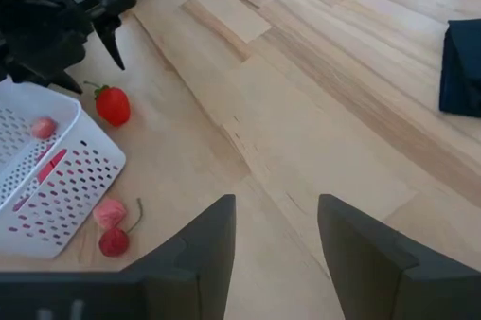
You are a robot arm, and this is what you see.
If the robot picked up the red fruit located at (115, 239), which horizontal direction would it need to carry it to reach the basket located at (20, 214)?

left

Would a 200 millimeters advance of the gripper push its fingertips past the spot where they're even with the red fruit located at (115, 239)? Reply YES or NO.

YES

